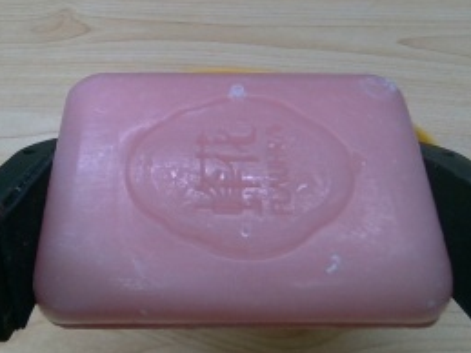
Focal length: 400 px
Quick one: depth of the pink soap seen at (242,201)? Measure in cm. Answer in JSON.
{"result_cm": 7.0}
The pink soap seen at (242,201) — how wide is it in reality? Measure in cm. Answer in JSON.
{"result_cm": 4.7}
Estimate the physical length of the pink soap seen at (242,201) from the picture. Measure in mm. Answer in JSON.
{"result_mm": 71}
